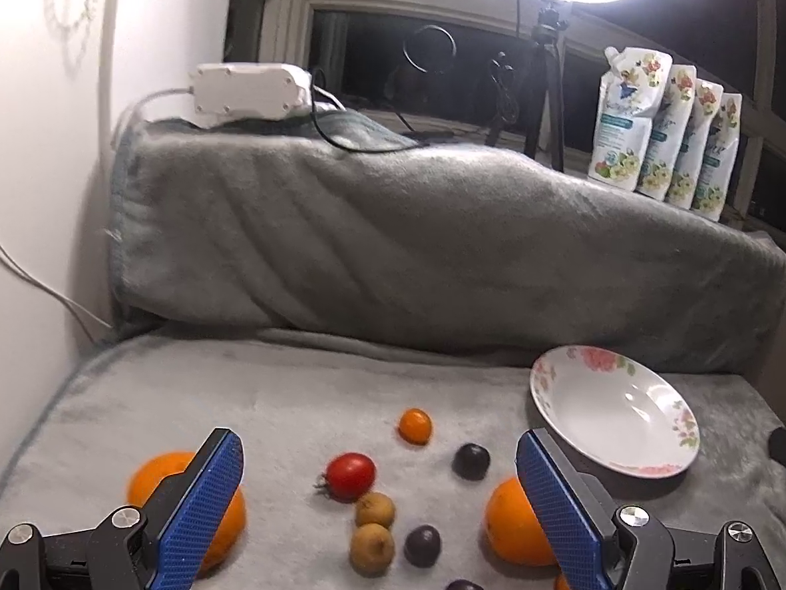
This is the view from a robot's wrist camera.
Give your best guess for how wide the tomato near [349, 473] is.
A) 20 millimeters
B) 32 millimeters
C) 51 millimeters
B)
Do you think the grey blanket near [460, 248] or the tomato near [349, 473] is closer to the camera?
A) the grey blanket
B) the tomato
B)
